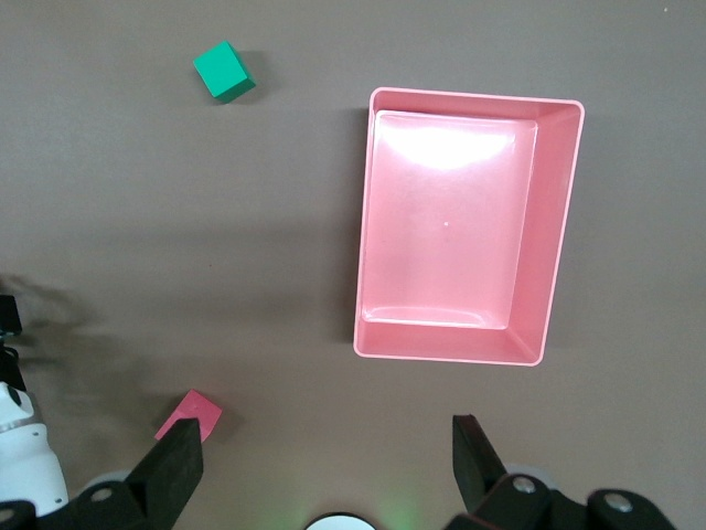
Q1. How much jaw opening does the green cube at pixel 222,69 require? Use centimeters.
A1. 5.2 cm

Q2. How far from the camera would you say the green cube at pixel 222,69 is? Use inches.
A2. 20.0 in

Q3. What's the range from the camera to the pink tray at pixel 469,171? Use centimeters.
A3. 58.3 cm

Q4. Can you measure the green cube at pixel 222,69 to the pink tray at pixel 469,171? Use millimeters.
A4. 341 mm

